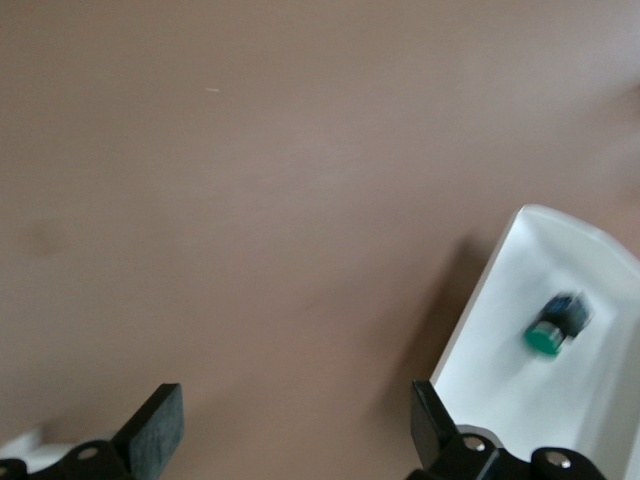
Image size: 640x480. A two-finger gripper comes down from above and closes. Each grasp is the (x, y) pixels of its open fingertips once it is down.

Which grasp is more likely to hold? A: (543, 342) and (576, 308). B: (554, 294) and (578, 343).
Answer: B

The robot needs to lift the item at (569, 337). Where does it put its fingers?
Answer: [[546, 299], [579, 344]]

